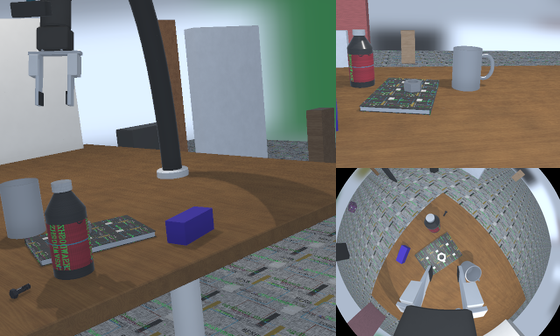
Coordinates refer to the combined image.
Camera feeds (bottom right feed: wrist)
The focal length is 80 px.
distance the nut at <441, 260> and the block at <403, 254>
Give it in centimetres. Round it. approximately 20 cm
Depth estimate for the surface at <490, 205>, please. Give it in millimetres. approximately 1047 mm
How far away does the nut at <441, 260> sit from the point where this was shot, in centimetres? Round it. approximately 36 cm
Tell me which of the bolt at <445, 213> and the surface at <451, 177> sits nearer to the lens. the bolt at <445, 213>
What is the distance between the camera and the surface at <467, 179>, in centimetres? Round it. approximately 98 cm
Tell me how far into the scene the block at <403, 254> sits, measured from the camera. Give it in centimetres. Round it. approximately 34 cm
